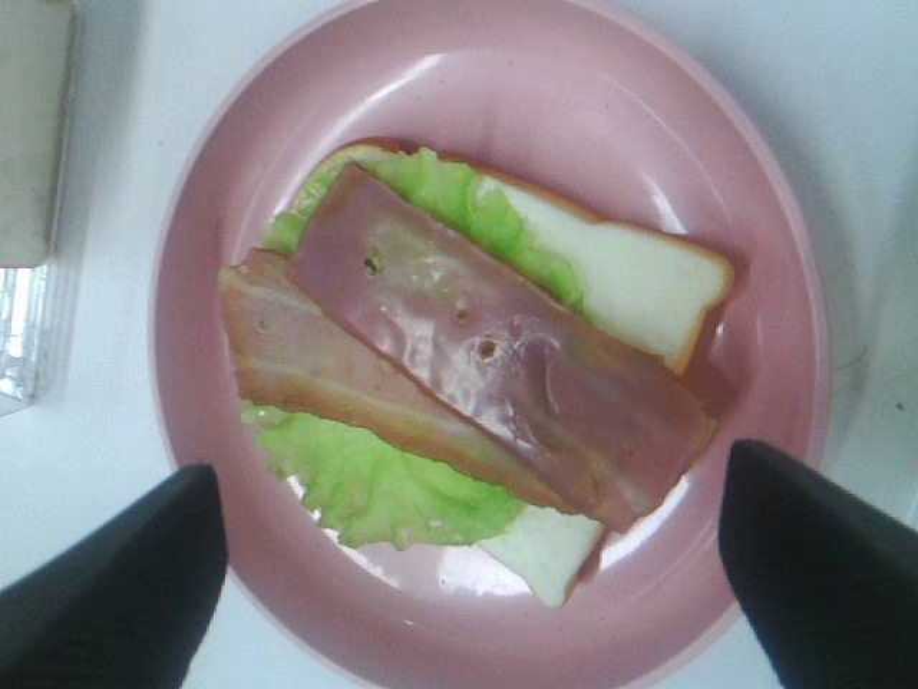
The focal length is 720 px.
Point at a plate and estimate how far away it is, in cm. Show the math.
Pixel: (560, 94)
Edge pixels: (154, 344), (826, 344)
Size in the image = 826 - 154 = 672 px
Real size ≈ 19.9 cm
Depth = focal length × real size / size in the image = 720 × 19.9 / 672 = 21.3 cm
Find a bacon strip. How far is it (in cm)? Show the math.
Pixel: (600, 422)
Edge pixels: (320, 208), (676, 480)
Size in the image = √((676 - 320)² + (480 - 208)²) = 448 px
Real size ≈ 12.2 cm
Depth = focal length × real size / size in the image = 720 × 12.2 / 448 = 19.6 cm
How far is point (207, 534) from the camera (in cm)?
11.3
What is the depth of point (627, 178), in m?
0.202
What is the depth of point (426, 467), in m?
0.211
